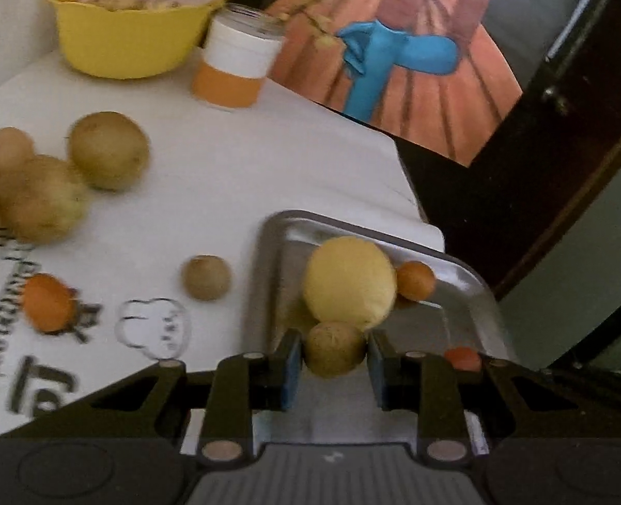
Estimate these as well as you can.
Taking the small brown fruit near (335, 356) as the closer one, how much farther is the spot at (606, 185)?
0.460 metres behind.
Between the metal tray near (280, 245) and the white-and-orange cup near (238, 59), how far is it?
roughly 0.212 metres
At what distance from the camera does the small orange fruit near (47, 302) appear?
Looks like 0.151 metres.
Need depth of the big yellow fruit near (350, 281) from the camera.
I'd say 0.215 metres.
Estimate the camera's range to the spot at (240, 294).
Approximately 0.233 metres.
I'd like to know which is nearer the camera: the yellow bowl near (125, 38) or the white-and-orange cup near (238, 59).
The nearer one is the yellow bowl.
